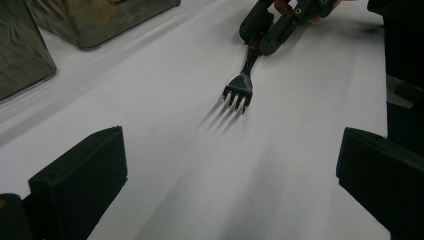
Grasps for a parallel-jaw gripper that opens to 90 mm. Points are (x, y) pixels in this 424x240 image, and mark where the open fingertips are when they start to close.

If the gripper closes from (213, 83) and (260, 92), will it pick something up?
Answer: Yes

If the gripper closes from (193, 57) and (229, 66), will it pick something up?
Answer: No

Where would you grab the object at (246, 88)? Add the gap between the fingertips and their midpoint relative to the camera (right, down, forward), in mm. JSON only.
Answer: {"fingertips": [[215, 79], [262, 92]], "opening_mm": 44, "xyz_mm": [24, -30, 193]}

